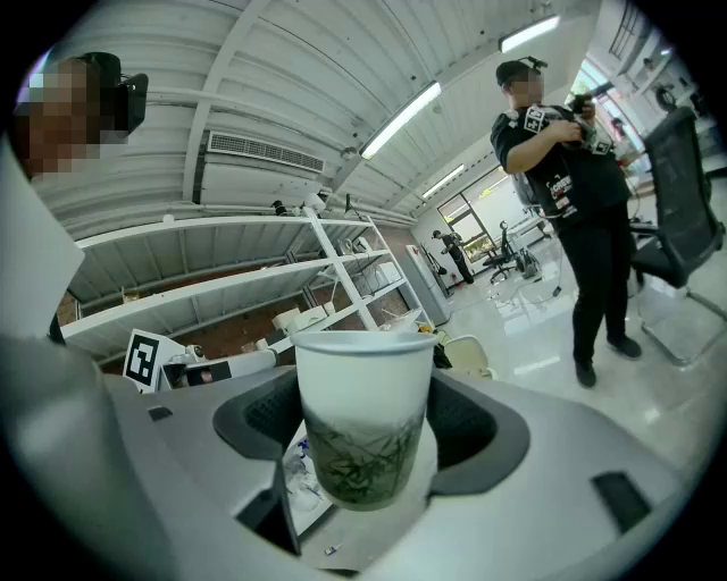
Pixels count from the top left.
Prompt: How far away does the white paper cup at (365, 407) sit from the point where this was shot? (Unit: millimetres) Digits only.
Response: 56

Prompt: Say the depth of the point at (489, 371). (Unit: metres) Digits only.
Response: 0.674

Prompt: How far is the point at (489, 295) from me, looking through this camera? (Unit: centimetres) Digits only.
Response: 261.9

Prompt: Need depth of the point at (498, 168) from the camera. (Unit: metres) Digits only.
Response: 3.551

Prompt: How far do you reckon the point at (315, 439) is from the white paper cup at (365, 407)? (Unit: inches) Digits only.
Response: 1.6

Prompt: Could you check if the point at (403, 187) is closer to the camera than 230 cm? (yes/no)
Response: No.

